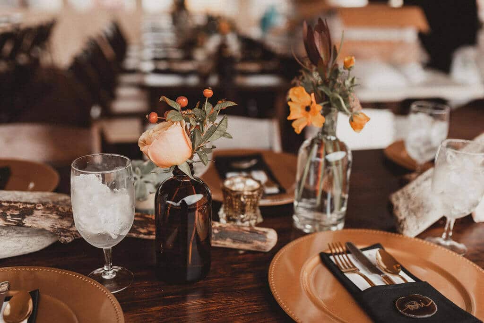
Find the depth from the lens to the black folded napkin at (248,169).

121.6 centimetres.

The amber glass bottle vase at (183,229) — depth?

85.6 centimetres.

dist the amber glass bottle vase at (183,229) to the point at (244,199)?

15.3 centimetres.

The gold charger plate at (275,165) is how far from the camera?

125.8 centimetres.

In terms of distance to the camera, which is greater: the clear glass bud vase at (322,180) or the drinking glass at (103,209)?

The clear glass bud vase.

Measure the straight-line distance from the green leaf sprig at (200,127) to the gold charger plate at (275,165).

45.8 centimetres.

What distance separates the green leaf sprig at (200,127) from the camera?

81.6 centimetres.

